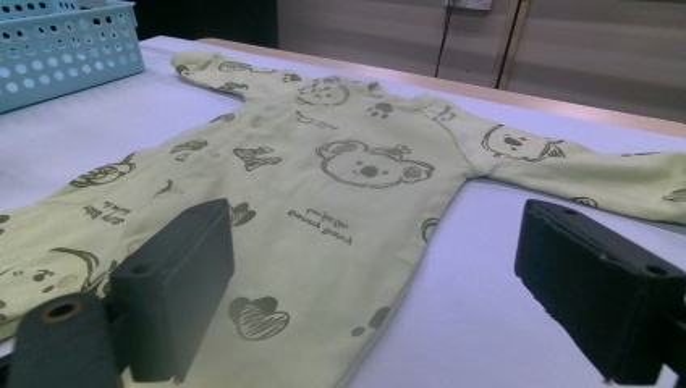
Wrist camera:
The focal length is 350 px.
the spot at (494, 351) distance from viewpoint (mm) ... 161
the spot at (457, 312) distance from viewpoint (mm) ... 178
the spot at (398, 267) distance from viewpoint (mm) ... 198
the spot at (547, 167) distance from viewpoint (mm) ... 271
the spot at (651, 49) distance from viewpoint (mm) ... 1099
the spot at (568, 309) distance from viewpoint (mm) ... 70
